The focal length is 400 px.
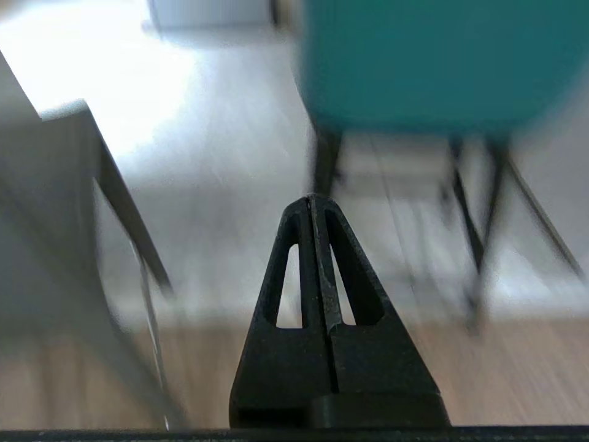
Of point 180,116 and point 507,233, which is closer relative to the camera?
point 507,233

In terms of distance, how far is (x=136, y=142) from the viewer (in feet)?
4.926

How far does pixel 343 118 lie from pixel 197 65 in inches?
62.52

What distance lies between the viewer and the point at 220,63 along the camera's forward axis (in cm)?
193.0

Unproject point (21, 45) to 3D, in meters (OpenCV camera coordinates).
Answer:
(-1.557, -1.001, 2.173)

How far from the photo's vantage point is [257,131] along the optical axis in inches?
60.20

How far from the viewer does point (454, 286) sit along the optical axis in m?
1.032

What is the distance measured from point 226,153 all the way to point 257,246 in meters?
0.467

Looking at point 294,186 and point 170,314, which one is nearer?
point 170,314

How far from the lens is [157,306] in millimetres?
1010

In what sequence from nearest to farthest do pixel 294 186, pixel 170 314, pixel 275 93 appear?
pixel 170 314
pixel 294 186
pixel 275 93

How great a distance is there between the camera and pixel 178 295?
1034 millimetres

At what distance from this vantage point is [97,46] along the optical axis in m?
2.118

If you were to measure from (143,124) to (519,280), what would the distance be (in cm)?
142.6

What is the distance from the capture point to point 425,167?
1.354 meters

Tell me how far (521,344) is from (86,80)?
2.031 meters

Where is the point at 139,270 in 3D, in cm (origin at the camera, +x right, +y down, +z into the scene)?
(-43.5, 13.8, 108.7)

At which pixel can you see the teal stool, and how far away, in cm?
[437, 61], 47.1 cm
